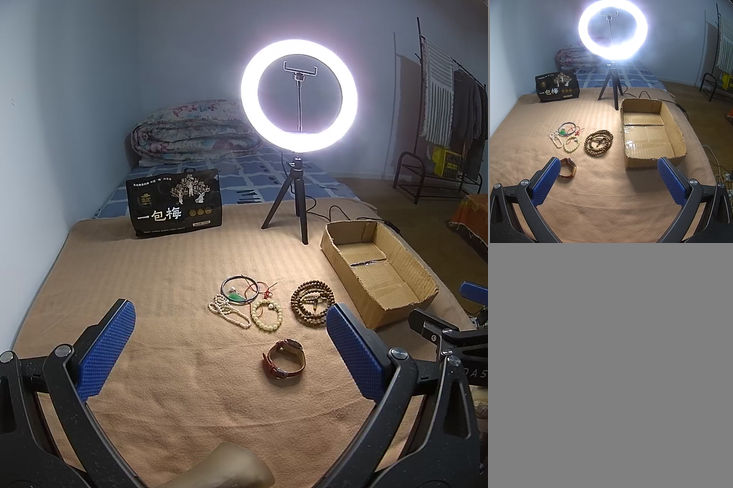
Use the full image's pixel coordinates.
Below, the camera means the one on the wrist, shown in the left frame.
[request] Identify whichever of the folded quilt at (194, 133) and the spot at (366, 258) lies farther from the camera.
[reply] folded quilt at (194, 133)
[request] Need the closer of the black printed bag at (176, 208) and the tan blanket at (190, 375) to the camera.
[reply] tan blanket
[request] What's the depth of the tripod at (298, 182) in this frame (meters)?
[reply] 0.526
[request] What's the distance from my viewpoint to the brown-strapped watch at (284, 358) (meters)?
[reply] 0.312
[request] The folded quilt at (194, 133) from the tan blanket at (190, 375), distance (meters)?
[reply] 1.125
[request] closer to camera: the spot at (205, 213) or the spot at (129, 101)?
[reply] spot at (205, 213)
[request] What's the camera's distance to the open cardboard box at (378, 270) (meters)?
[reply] 0.455
